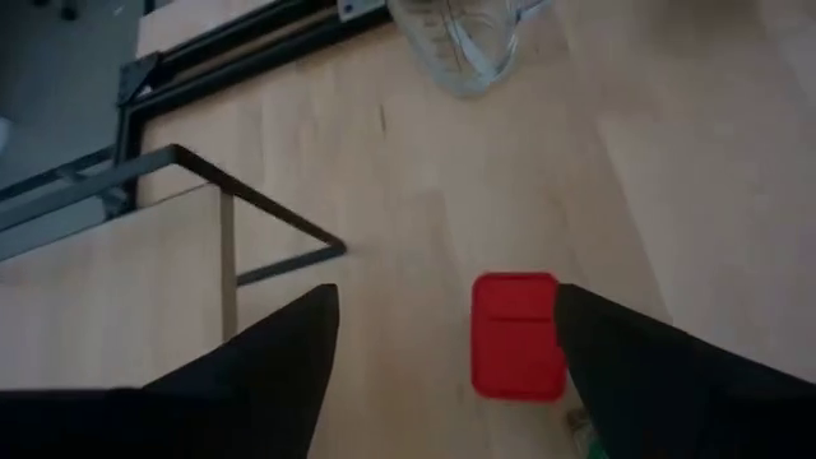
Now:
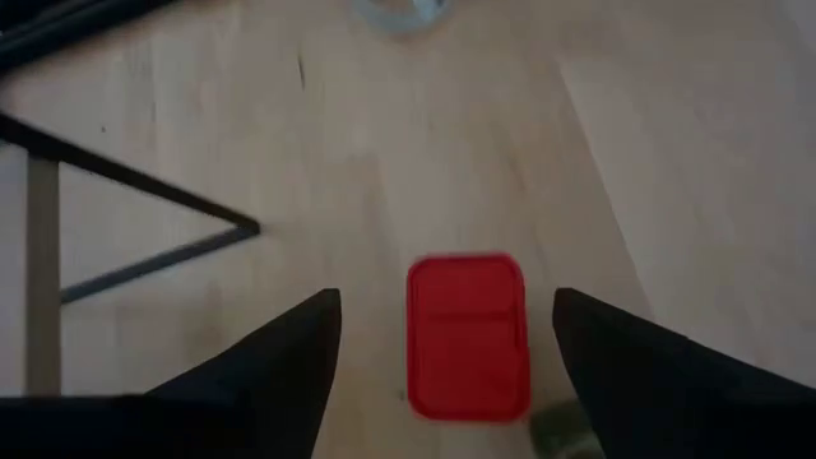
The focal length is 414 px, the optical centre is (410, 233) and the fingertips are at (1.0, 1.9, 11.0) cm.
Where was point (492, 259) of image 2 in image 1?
[539, 277]
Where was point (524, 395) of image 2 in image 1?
[561, 383]
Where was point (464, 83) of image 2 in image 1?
[518, 135]
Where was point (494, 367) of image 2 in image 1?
[538, 359]
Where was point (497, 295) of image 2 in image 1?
[542, 303]
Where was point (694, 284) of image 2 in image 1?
[711, 301]
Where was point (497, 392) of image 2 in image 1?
[541, 378]
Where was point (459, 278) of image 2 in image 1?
[513, 289]
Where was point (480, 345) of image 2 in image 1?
[528, 341]
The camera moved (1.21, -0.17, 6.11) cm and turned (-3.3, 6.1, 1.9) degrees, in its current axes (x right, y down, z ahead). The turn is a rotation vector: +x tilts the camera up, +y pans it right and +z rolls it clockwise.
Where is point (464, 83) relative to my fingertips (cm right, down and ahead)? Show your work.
Same point in image 1: (518, 135)
Lens distortion: small
With the camera's turn undone = (518, 135) rotated by (3.3, -6.1, -1.9) degrees = (470, 109)
Parallax in y = 109 - 83 = 26 px
Pixels from centre = 109 - 233 = -124 px
Depth = (focal length * move down - pixels from centre * move ahead) / parallax = (414 * (-0.17) - (-124) * 6.11) / 26 = (-70.38 - (-757.64)) / 26 = 687.26 / 26 = 26.4 cm
Right of the camera = (x - centre x) * depth / focal length = (464 - 410) * 26.4 / 414 = 3.4 cm
Down from the camera = (y - centre y) * depth / focal length = (83 - 233) * 26.4 / 414 = -9.6 cm
From the fingertips = (right, down, depth) - fingertips = (3.4, -9.6, 26.4) - (1.0, 1.9, 11.0) = (2.4, -11.5, 15.4) cm
Would the fingertips close on that exact spot? no
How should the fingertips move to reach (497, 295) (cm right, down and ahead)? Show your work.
Same point in image 1: (542, 303)
Lens distortion: small
With the camera's turn undone = (542, 303) rotated by (3.3, -6.1, -1.9) degrees = (496, 274)
Parallax in y = 274 - 295 = -21 px
Pixels from centre = 274 - 233 = 41 px
Depth = (focal length * move down - pixels from centre * move ahead) / parallax = (414 * (-0.17) - 41 * 6.11) / (-21) = (-70.38 - 250.51) / (-21) = -320.89 / (-21) = 15.3 cm
Right of the camera = (x - centre x) * depth / focal length = (497 - 410) * 15.3 / 414 = 3.2 cm
Down from the camera = (y - centre y) * depth / focal length = (295 - 233) * 15.3 / 414 = 2.3 cm
From the fingertips = (right, down, depth) - fingertips = (3.2, 2.3, 15.3) - (1.0, 1.9, 11.0) = (2.2, 0.4, 4.3) cm
Would the fingertips close on that exact spot? no
